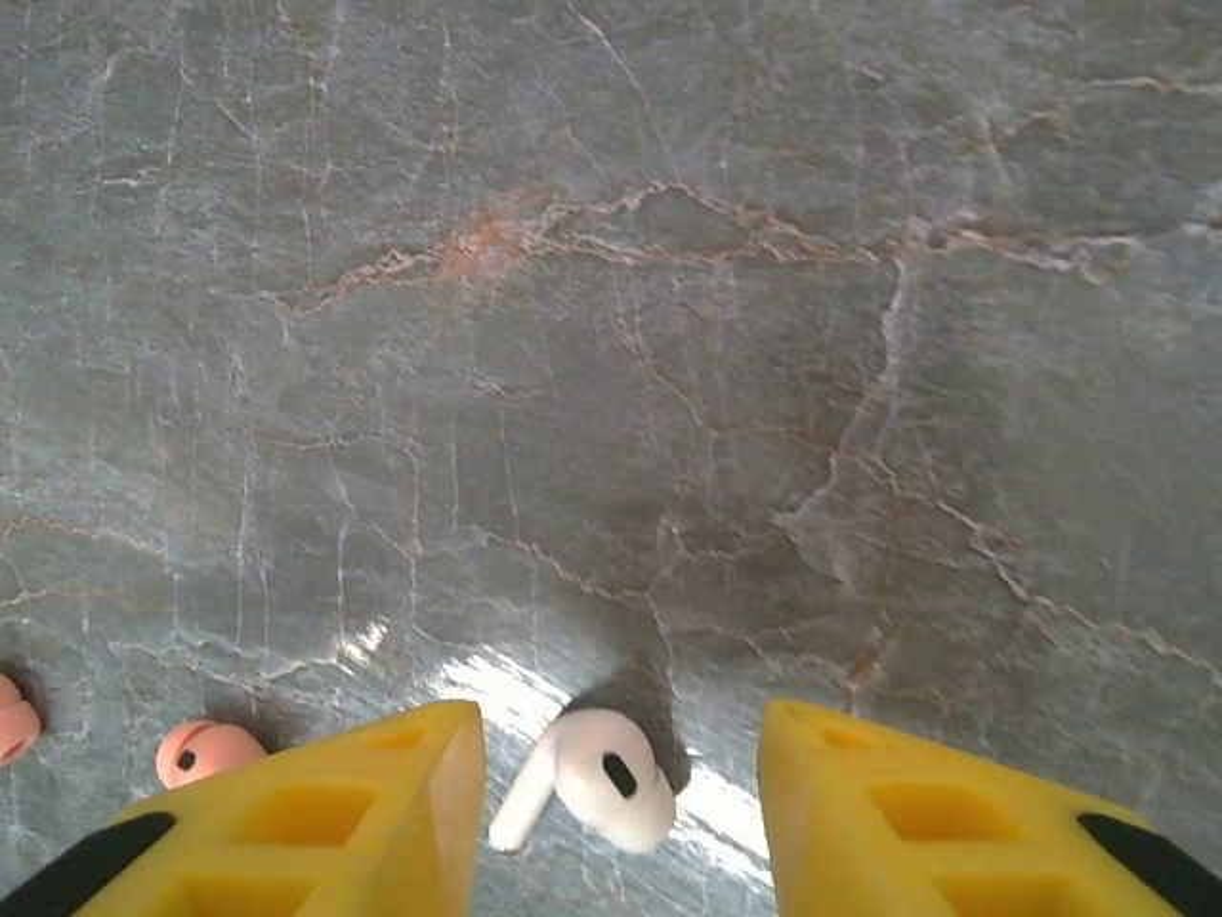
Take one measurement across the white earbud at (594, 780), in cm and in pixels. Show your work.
Real span: about 2.4 cm
Edge pixels: (516, 780), (665, 780)
Span in pixels = 665 - 516 = 149 px
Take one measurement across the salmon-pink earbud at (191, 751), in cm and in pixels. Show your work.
Real span: about 1.7 cm
Edge pixels: (158, 763), (247, 733)
Span in pixels = sqrt((247 - 158)^2 + (763 - 733)^2) = 94 px
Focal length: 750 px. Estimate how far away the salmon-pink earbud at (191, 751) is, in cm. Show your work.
Distance from the camera = focal length * real span / span in pixels = 750 * 1.7 / 94 = 13.6 cm
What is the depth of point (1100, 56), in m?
0.090
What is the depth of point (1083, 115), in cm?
9.1
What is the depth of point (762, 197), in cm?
10.3
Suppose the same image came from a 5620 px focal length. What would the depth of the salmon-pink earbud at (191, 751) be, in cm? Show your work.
Distance from the camera = focal length * real span / span in pixels = 5620 * 1.7 / 94 = 101.6 cm
